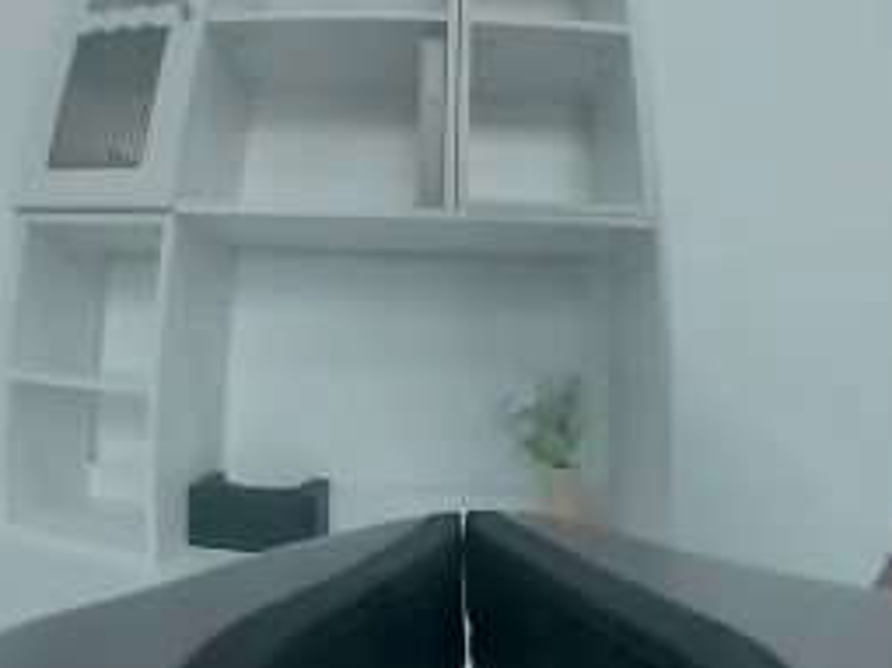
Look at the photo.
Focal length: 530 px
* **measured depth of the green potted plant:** 81.1 centimeters.
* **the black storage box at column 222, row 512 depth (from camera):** 72.9 centimeters.
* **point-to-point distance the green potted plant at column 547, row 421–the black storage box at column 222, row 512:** 52.5 centimeters.
